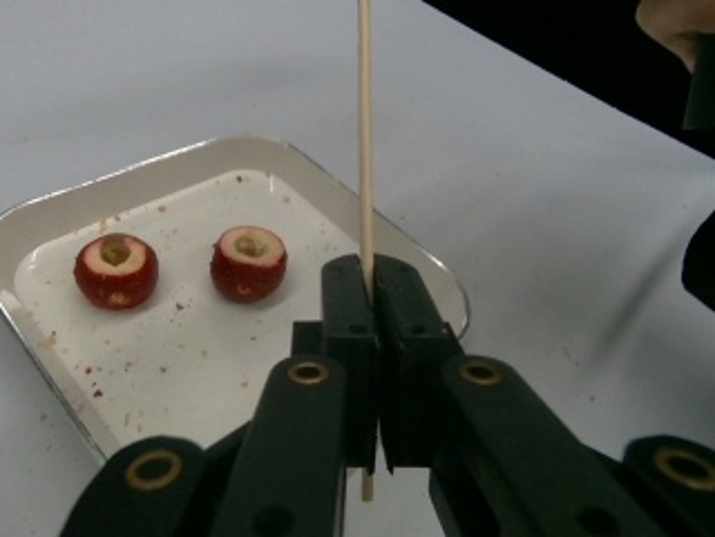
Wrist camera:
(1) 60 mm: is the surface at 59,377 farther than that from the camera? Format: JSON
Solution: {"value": true}
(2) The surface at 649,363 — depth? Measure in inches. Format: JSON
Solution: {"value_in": 9.4}
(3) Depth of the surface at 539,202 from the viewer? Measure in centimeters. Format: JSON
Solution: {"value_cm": 31.0}
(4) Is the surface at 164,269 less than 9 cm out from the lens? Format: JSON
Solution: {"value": false}
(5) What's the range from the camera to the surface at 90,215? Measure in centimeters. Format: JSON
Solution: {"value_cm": 19.7}
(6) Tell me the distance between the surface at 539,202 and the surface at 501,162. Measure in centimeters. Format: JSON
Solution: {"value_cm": 4.0}
